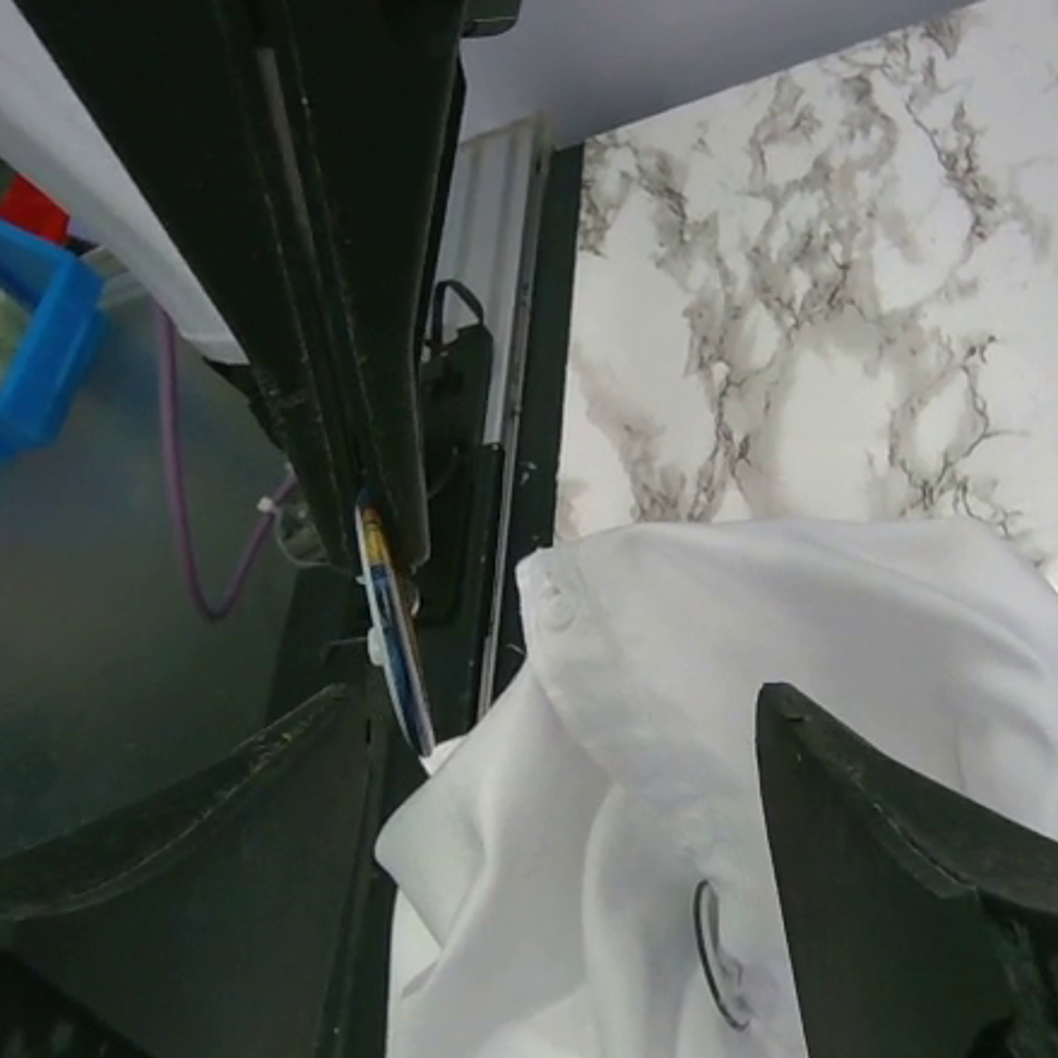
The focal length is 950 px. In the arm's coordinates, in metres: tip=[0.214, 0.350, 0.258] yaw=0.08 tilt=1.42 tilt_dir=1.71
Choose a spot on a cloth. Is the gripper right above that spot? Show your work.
Cloth: pixel (561, 1027)
Where the gripper would land: (831, 947)
Error right in the picture ≈ -0.084 m
Error up in the picture ≈ -0.027 m
Picture right, in the arm's axes = (cos(yaw), sin(yaw)) = (cos(0.08), sin(0.08)) = (0.997, 0.080)
Picture up, in the arm's axes = (-sin(yaw), cos(yaw)) = (-0.080, 0.997)
Move = error right × picture right + error up × picture up = -0.084 × (0.997, 0.080) + (-0.027) × (-0.080, 0.997) = (-0.082, -0.034) m
Goal = tip + move = (0.214, 0.350) + (-0.082, -0.034) = (0.132, 0.316) m
Length of the move = √((-0.082)² + (-0.034)²) = 0.089 m
Lined up (within 0.02 m)? 0.089 ≥ 0.02, so no
